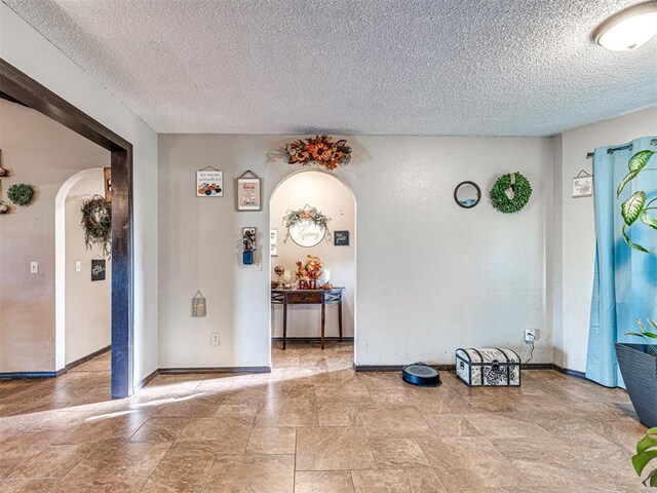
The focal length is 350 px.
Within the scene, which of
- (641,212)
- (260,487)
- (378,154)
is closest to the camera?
(260,487)

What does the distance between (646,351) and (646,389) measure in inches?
12.2

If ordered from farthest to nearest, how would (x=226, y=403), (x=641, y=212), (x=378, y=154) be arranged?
(x=378, y=154)
(x=226, y=403)
(x=641, y=212)

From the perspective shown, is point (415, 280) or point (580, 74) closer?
point (580, 74)

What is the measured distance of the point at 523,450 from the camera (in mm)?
2080

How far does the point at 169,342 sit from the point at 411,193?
2.79 meters

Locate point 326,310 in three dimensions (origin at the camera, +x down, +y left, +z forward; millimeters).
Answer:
(879, 21, 4770)

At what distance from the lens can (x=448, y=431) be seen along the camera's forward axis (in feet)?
7.52

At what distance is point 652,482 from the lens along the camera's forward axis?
1100 millimetres

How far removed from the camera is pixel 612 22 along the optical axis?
1.74 m

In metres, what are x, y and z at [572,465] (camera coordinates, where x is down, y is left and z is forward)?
(1.22, -1.36, 1.94)

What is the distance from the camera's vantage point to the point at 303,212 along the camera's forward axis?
15.5ft

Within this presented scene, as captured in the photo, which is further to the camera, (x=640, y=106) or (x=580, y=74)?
(x=640, y=106)

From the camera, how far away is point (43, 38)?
1899mm

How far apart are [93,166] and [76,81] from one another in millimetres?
1346

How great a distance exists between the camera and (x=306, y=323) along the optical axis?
4770 mm

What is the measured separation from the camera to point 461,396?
2.85 meters

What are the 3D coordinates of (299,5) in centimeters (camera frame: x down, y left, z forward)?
(-114, 14, 165)

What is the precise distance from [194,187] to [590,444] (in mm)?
3657

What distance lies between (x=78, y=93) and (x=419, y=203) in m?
2.86

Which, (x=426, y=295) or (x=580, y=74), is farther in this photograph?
(x=426, y=295)

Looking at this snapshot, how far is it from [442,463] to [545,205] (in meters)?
2.75

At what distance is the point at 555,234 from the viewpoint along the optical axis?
347 cm
